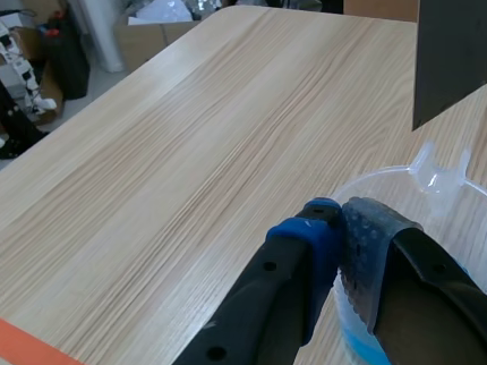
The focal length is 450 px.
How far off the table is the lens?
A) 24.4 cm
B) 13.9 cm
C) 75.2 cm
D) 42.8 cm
A
